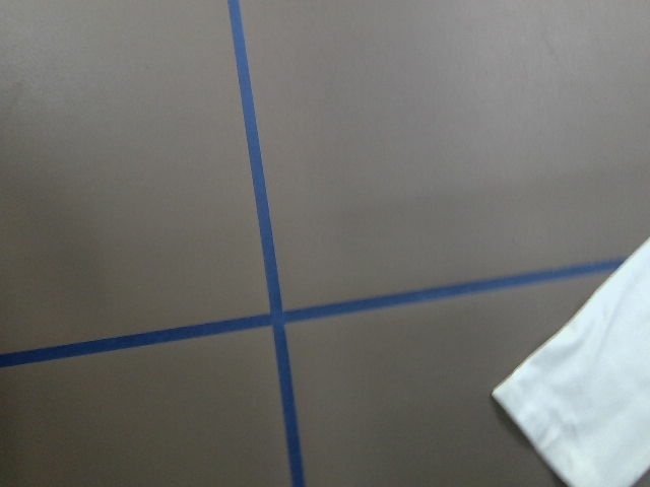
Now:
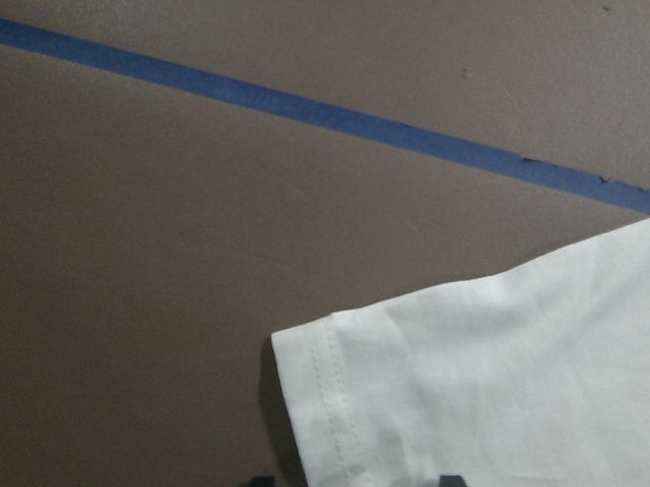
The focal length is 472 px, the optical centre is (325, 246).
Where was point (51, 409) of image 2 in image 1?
[426, 456]
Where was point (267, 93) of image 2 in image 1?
[439, 289]
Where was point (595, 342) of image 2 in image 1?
[613, 336]
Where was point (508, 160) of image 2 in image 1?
[548, 273]
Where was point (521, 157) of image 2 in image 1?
[553, 269]
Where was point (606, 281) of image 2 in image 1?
[607, 309]
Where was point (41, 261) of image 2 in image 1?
[390, 402]
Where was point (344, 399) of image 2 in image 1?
[531, 402]
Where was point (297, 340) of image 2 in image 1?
[505, 391]
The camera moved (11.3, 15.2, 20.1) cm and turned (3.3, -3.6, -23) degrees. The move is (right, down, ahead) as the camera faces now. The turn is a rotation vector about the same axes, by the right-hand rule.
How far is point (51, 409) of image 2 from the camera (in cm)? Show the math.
In image 1: (426, 456)
Lens distortion: small
Without the rotation = (426, 456) rotated by (-3.3, 3.6, 23) degrees = (360, 521)
Parallax in x = 360 - 51 = 309 px
Pixels from centre = 360 - 325 = 35 px
Depth = (focal length * move right - pixels from centre * move ahead) / parallax = (472 * 11.3 - 35 * 20.1) / 309 = (5333.6 - 703.5) / 309 = 4630.1 / 309 = 15.0 cm
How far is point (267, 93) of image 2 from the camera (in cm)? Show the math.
In image 1: (439, 289)
Lens distortion: small
Without the rotation = (439, 289) rotated by (-3.3, 3.6, 23) degrees = (439, 365)
Parallax in y = 365 - 93 = 272 px
Pixels from centre = 365 - 246 = 119 px
Depth = (focal length * move down - pixels from centre * move ahead) / parallax = (472 * 15.2 - 119 * 20.1) / 272 = (7174.4 - 2391.9) / 272 = 4782.5 / 272 = 17.6 cm
